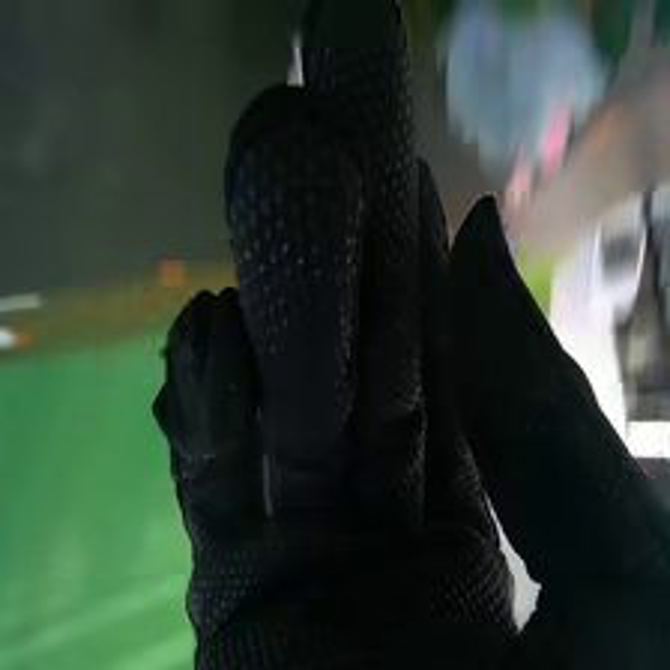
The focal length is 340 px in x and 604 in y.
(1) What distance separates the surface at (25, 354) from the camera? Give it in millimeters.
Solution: approx. 312 millimeters
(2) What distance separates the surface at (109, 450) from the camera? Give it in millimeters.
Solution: approx. 1059 millimeters
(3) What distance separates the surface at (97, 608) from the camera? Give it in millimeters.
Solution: approx. 1019 millimeters
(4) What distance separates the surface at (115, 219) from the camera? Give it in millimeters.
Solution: approx. 191 millimeters
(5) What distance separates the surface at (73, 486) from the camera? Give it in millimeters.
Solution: approx. 1023 millimeters
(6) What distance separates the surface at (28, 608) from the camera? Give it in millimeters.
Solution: approx. 961 millimeters
